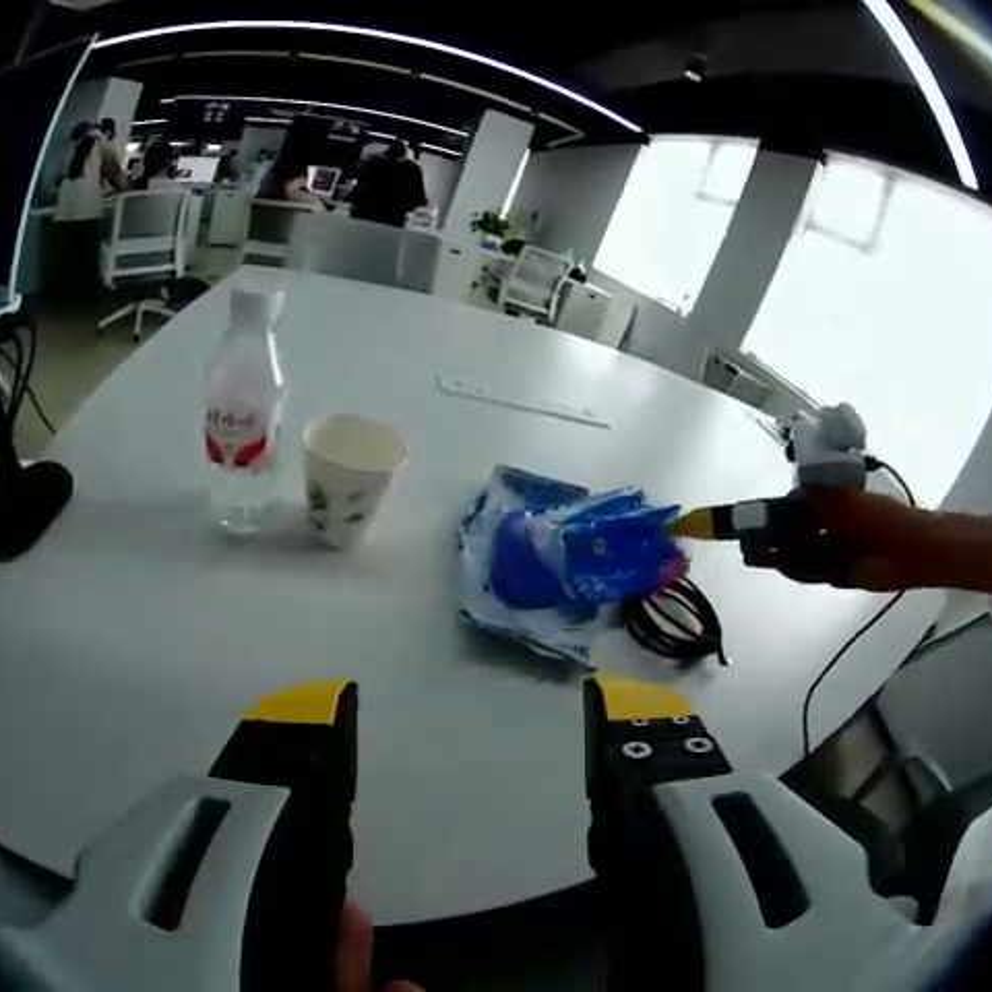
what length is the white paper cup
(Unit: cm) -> 8.7 centimetres.
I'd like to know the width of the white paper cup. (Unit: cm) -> 5.7 centimetres.
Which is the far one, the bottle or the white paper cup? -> The white paper cup.
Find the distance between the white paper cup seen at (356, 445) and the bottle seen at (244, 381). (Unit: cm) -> 10.4 centimetres.
